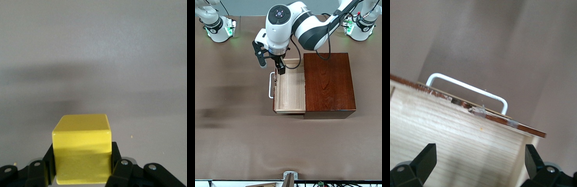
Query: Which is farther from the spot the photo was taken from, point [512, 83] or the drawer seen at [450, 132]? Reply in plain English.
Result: Depth comparison of point [512, 83] and the drawer seen at [450, 132]: the farther is point [512, 83].
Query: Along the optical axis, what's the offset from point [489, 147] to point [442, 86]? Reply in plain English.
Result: The range offset of point [442, 86] beyond point [489, 147] is 11.6 cm.
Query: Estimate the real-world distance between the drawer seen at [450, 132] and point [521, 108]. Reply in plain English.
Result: From the drawer seen at [450, 132] to point [521, 108] it is 22.9 cm.
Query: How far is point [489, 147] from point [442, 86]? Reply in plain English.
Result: The distance from point [489, 147] to point [442, 86] is 22.2 cm.
